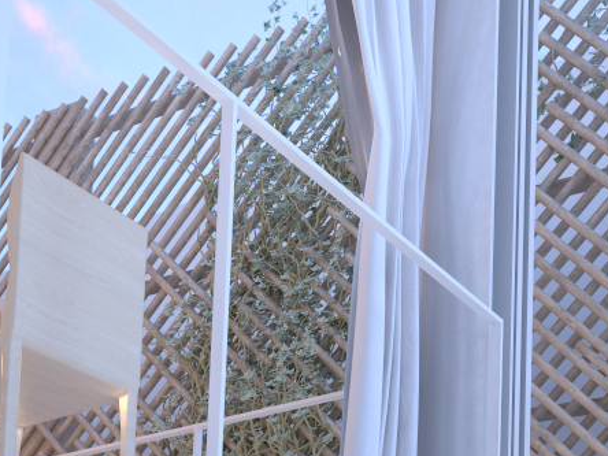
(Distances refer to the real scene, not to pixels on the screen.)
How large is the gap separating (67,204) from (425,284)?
2.53ft

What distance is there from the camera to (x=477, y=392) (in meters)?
1.87

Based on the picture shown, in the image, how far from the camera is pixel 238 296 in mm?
4650

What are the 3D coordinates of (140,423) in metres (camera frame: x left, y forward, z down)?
(0.65, 4.56, 0.72)

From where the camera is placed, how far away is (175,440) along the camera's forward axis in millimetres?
4362

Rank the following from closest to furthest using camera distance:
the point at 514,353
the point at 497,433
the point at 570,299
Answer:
the point at 497,433 → the point at 514,353 → the point at 570,299

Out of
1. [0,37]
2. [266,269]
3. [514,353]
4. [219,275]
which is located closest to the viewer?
[0,37]

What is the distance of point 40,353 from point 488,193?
0.93 m

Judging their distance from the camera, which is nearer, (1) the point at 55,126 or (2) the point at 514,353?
(2) the point at 514,353

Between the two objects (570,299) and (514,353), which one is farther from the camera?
(570,299)

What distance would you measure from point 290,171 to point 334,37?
2351mm

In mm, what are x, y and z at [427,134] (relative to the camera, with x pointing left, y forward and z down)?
(-210, 2131, -142)

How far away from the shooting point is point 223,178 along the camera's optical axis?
55.1 inches

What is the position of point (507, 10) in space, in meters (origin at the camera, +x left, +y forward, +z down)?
(-0.35, 2.27, -0.34)

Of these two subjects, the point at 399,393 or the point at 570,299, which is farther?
the point at 570,299

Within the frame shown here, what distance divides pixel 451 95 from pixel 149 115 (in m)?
3.31

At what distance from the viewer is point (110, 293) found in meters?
1.44

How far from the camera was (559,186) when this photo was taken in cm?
422

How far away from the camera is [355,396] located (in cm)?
176

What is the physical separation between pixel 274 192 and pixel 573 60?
112 centimetres

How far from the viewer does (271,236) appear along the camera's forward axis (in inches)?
182

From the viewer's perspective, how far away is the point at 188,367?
4575 mm

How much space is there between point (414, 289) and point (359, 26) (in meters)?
0.39
